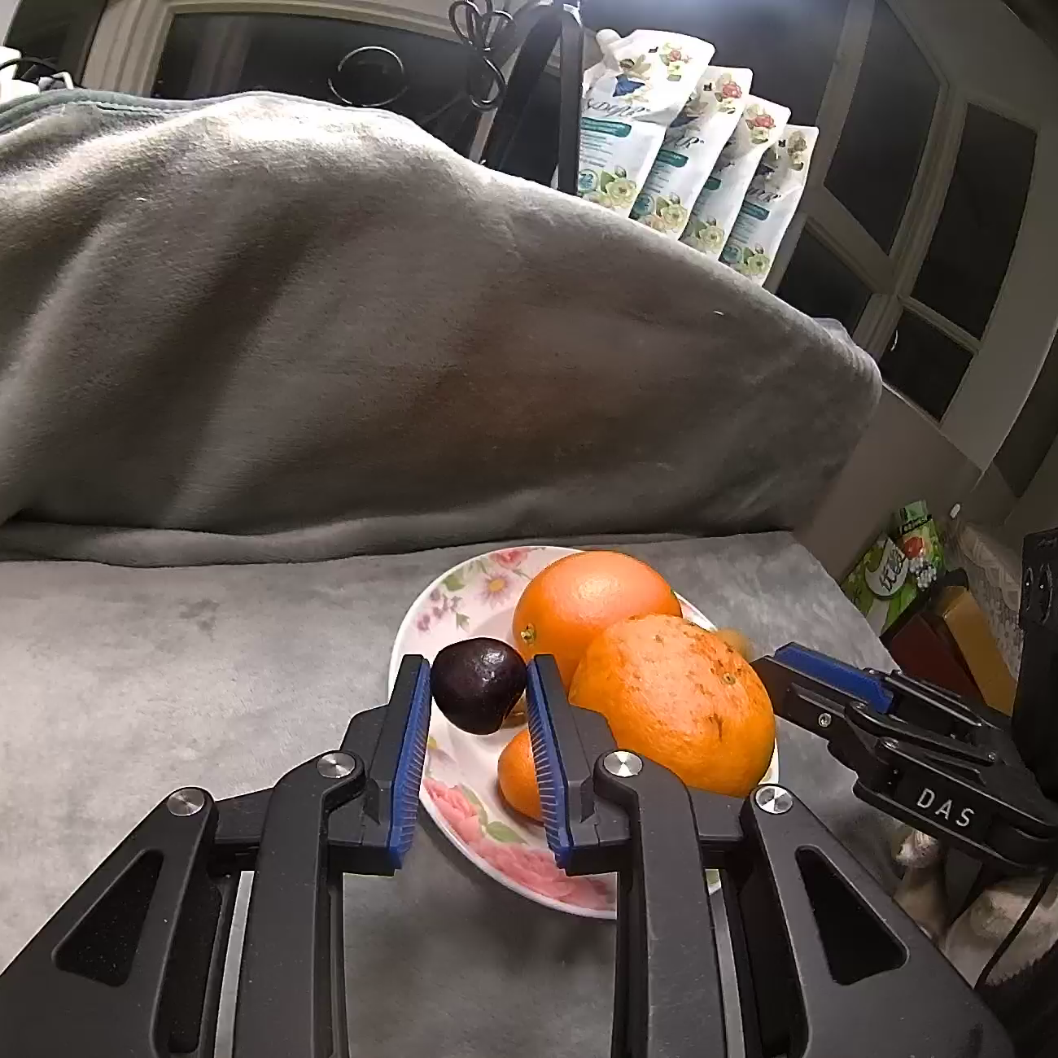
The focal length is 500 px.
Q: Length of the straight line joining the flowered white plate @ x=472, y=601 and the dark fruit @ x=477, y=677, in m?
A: Approx. 0.115 m.
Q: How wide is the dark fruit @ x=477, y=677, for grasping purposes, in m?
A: Approx. 0.021 m.
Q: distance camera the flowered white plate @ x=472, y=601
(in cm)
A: Approx. 22.5 cm.
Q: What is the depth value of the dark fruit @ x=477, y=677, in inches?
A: Approx. 4.3 in.
